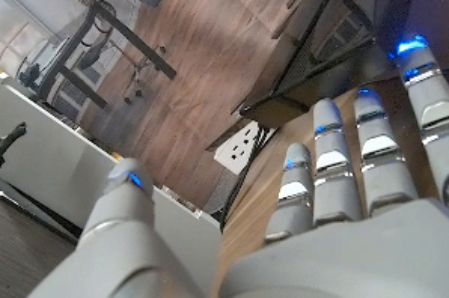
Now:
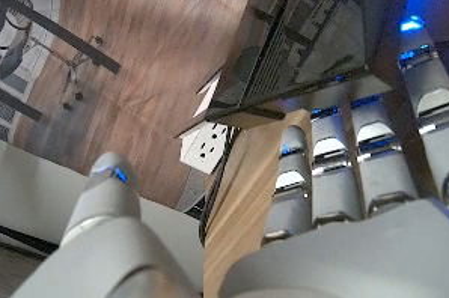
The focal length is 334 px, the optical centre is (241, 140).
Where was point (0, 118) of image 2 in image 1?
[74, 101]
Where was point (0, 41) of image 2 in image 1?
[86, 39]
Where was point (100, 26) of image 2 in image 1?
[166, 37]
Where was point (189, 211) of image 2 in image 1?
[216, 212]
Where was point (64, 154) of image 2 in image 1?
[118, 140]
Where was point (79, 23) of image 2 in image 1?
[149, 33]
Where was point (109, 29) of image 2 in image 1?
[172, 41]
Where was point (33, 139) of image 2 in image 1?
[96, 123]
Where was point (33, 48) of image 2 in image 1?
[110, 49]
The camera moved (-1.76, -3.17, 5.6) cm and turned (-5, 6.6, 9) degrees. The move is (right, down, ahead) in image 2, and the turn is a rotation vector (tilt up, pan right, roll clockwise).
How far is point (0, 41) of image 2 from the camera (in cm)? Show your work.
In image 1: (86, 39)
Lens distortion: small, but non-square pixels can throw off triangulation
Depth ~ 47.3 cm
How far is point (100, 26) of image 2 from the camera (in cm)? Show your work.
In image 1: (166, 37)
Lens distortion: small, but non-square pixels can throw off triangulation
Depth ~ 46.5 cm
